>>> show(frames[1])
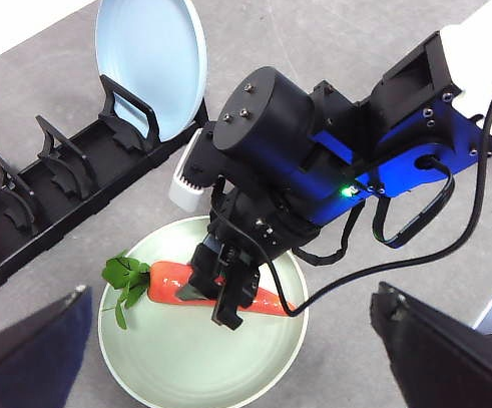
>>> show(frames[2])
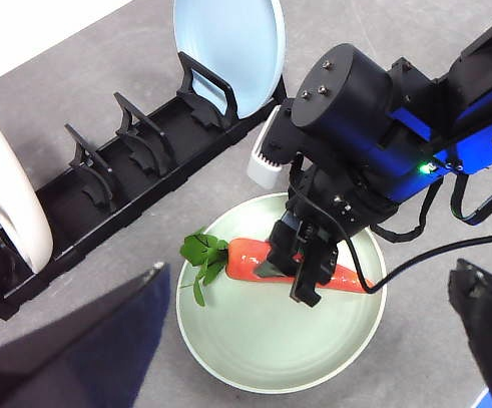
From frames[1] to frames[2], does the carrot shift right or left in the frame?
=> right
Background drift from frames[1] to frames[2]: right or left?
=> right
